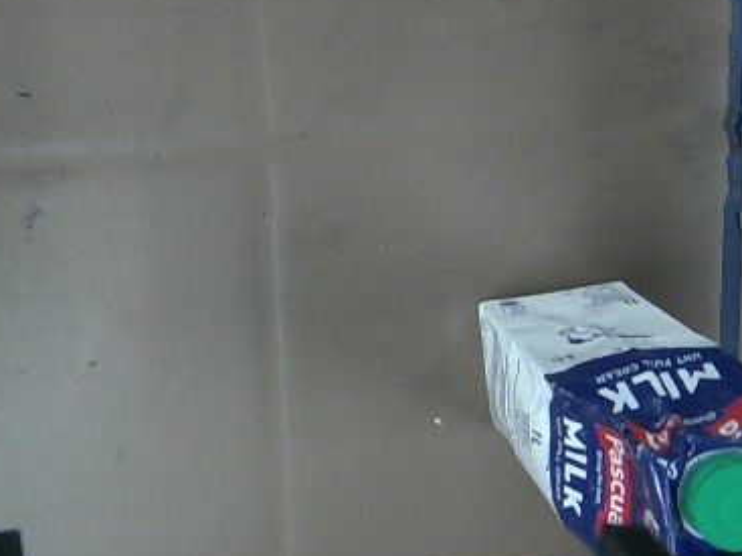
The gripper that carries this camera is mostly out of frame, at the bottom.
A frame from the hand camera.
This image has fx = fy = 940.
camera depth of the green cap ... 0.295m
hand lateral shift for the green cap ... right: 0.145m
